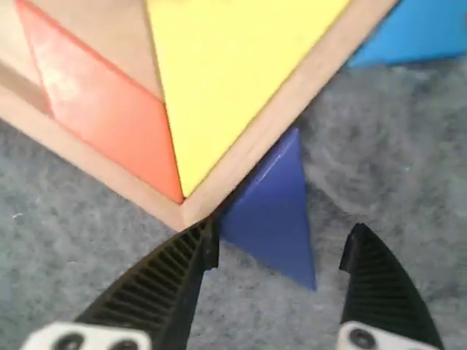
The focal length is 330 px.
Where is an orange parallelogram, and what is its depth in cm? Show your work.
Pixel: (103, 102)
Endpoints: (74, 134), (121, 71)
Span in pixels = √((121 - 74)² + (134 - 71)²) = 79 px
Real span ≈ 2.5 cm
Depth = focal length · real span / span in pixels = 330 · 2.5 / 79 = 10.4 cm
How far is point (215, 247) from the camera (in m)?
0.114
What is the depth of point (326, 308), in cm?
14.4
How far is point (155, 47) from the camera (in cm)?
9.7
